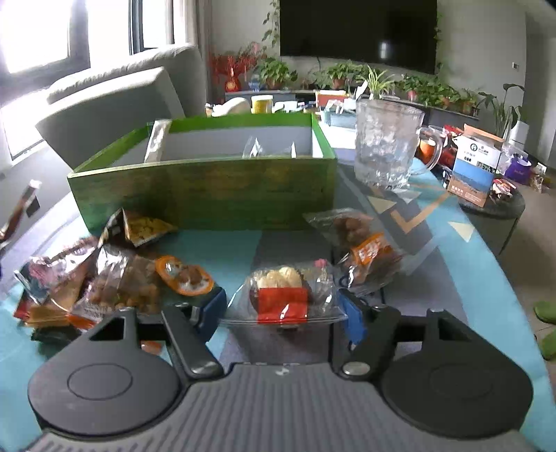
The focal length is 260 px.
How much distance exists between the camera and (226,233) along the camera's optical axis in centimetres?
23.4

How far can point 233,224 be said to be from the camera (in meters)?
0.235

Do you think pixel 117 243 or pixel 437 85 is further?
pixel 437 85

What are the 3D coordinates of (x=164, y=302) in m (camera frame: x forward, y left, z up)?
(0.160, 0.080, -0.049)

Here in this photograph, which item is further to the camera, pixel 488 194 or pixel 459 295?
pixel 488 194

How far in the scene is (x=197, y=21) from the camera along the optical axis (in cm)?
174.4

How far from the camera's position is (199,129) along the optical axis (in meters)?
0.375

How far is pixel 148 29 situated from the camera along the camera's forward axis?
1.474 meters

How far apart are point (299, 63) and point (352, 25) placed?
0.695 meters

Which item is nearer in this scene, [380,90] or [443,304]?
[443,304]

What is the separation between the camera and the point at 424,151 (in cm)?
81.1

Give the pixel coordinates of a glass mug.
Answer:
(385, 146)

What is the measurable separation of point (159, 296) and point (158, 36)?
2549 millimetres

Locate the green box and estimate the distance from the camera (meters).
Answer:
[208, 187], 0.213 meters

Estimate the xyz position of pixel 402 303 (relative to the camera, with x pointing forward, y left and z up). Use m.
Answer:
(0.164, -0.086, -0.051)

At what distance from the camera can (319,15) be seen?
180.9 cm

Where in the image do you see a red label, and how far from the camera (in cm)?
(283, 295), 12.1 cm

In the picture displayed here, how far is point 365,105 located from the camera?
25.9 centimetres

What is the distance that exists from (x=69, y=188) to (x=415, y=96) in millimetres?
2887

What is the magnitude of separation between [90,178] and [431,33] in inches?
118.61
